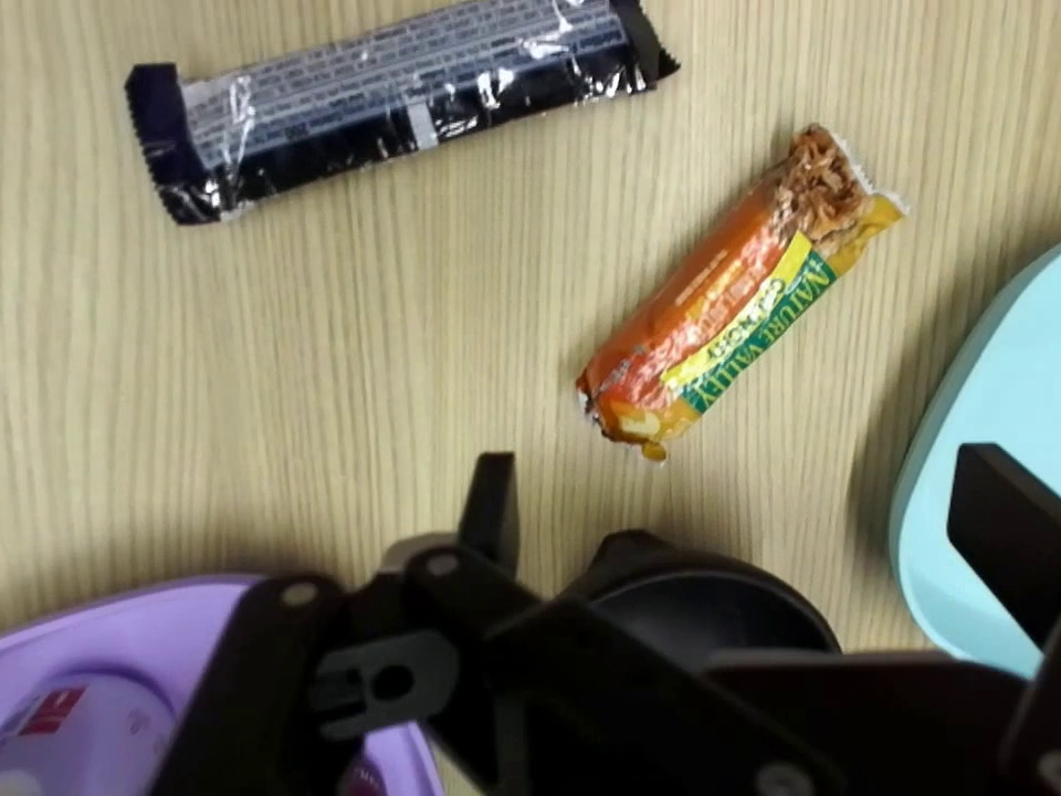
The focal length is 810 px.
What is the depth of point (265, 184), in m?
0.244
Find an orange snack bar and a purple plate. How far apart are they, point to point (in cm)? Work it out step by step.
Orange snack bar: pixel (789, 239), depth: about 26.1 cm
Purple plate: pixel (146, 634), depth: about 28.8 cm
Offset in the image plane: about 26.0 cm
Depth offset = 28.8 - 26.1 = 2.7 cm
Distance = sqrt(offset in the image plane^2 + depth offset^2) = sqrt(26.0^2 + 2.7^2) = 26.1 cm
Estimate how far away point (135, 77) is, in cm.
23.1
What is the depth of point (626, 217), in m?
0.279
